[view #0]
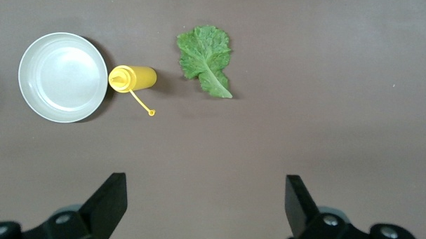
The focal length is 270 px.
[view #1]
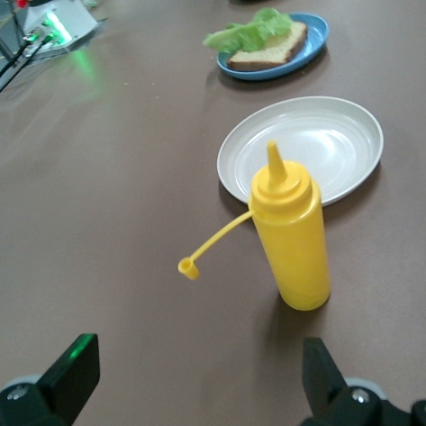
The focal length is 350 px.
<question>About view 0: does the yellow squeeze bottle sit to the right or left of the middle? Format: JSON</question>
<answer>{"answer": "left"}</answer>
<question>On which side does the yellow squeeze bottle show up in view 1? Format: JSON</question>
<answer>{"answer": "right"}</answer>
